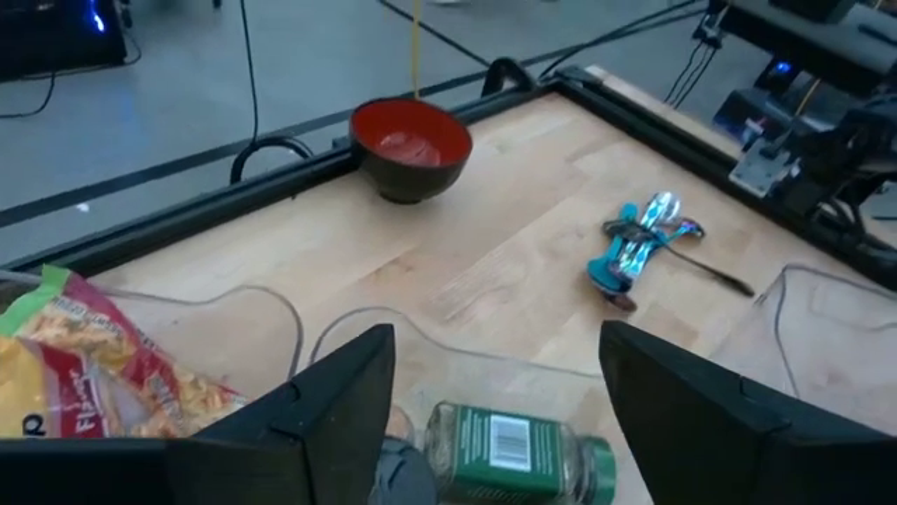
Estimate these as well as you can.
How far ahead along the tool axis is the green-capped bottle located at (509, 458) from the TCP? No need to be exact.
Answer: 10 cm in the pointing direction.
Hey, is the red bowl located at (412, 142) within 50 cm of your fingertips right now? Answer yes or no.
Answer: yes
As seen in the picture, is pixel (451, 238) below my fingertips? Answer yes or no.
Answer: No.
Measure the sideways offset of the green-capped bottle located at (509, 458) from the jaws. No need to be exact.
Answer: It comes to 2 cm to the right.
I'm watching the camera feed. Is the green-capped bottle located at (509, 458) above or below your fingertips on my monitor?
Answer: In the photo, the green-capped bottle located at (509, 458) is below the fingertips.
